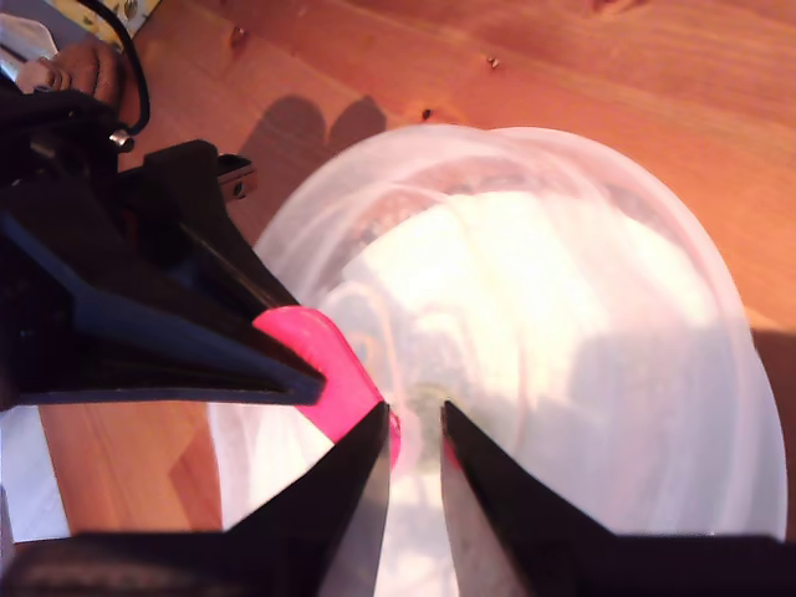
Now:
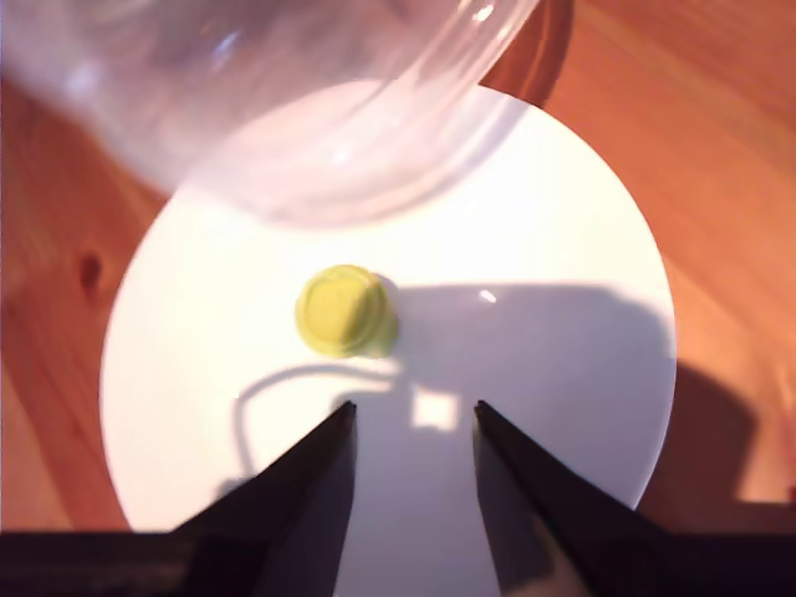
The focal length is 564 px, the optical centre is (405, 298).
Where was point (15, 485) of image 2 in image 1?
out of view
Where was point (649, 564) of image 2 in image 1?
on the gripper
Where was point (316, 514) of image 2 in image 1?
on the gripper
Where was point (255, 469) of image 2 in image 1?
[385, 584]
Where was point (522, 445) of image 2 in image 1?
on the gripper
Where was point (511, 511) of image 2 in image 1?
on the gripper
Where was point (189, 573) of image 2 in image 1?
on the gripper
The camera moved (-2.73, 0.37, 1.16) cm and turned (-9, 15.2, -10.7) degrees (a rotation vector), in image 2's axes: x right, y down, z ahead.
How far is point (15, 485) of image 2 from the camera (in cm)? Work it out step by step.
Match in image 1: out of view, so can't triangulate
Depth ~ 23.7 cm
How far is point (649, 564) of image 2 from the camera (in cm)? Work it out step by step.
Match in image 1: it moves with the camera, so can't triangulate
Depth ~ 5.5 cm
